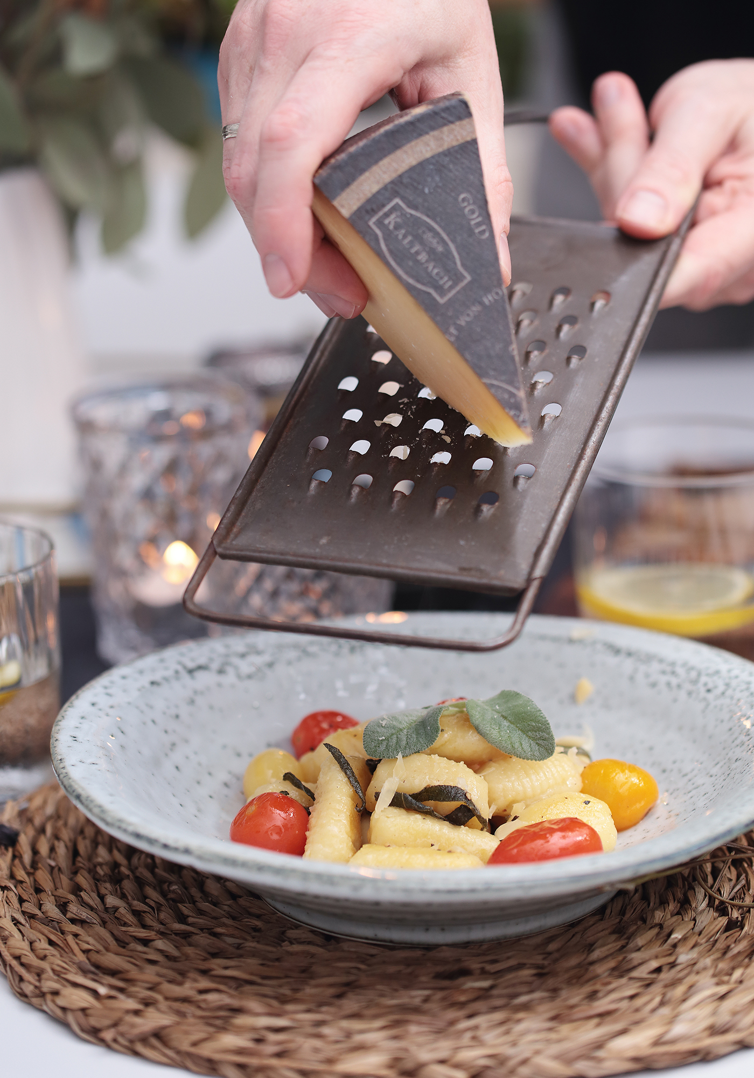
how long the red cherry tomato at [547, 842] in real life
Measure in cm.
3.1 cm
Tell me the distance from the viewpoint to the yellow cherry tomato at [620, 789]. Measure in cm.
54.9 cm
